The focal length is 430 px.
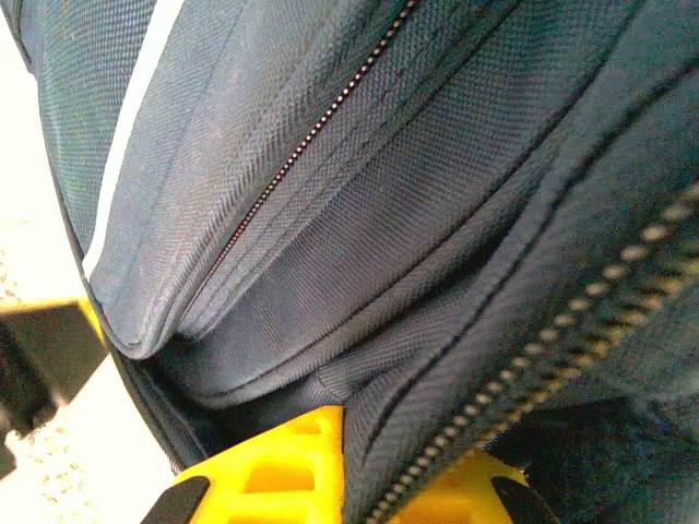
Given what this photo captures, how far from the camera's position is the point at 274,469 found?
72mm

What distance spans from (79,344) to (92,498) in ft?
1.858

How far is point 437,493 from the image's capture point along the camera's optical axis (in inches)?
2.32

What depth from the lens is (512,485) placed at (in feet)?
0.199

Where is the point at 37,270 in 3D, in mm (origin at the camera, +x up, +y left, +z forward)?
(-6, 524, 713)

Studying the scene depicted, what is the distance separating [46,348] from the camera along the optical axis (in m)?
0.221

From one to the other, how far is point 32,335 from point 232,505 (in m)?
0.215

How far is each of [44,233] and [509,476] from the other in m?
0.760

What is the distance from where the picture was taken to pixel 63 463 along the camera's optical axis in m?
0.641

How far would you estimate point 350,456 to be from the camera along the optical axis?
68 mm

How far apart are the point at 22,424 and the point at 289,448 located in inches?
8.65

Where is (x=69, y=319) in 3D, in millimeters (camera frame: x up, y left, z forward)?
(-28, 152, 230)

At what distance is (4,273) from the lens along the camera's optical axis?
27.14 inches

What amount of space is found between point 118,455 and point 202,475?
0.737 meters

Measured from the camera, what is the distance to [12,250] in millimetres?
704

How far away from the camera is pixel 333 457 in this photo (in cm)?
6.9

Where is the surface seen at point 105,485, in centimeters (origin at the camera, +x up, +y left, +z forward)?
(-33.9, 37.9, 65.8)
